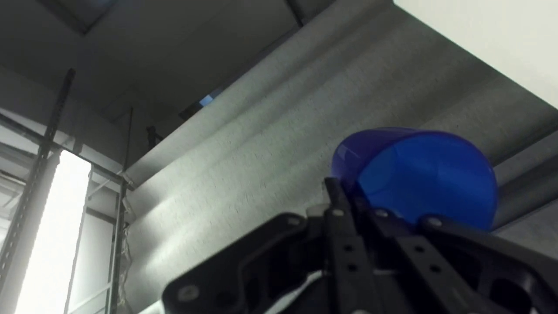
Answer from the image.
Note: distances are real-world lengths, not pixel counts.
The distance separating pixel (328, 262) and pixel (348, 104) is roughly 1.41m.
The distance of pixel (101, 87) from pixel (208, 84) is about 1.09m.
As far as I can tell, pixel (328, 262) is 0.09m from the camera.
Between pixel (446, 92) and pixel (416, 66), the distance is 0.20m.
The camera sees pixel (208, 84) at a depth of 3.70m.
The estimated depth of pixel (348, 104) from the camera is 1.44m.
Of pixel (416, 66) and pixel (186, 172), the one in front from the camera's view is pixel (416, 66).
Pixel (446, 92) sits 1.22m from the camera.
